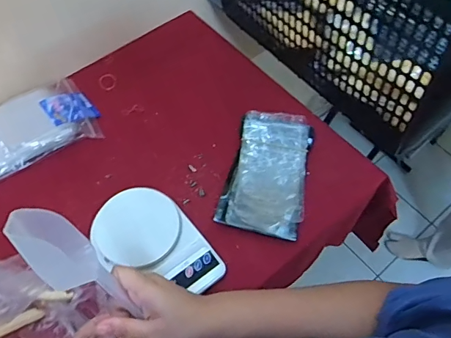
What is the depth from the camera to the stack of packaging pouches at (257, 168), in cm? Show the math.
Edge pixels: (284, 112), (253, 232)
Actual span across the line of sight ≈ 18.5 cm
Span in the image = √((284 - 253)² + (232 - 112)²) = 124 px
Focal length ≈ 420 px
Depth = focal length × actual span / span in the image = 420 × 18.5 / 124 = 62.7 cm
